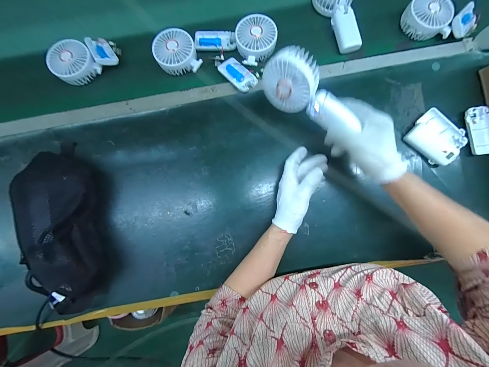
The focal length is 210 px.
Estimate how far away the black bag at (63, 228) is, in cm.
38.1
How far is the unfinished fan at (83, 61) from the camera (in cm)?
44.7
